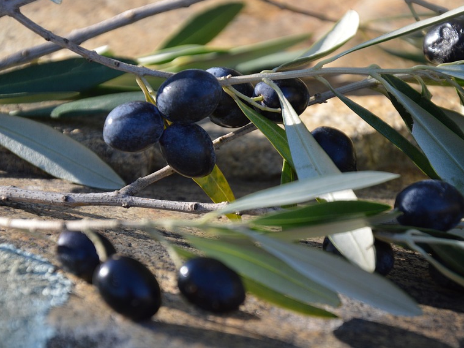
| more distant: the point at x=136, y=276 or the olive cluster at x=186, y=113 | the olive cluster at x=186, y=113 |
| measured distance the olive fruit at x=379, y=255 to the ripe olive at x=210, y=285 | 4.5 cm |
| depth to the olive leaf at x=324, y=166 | 21.7 cm |
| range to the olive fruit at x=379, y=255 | 20.8 cm |
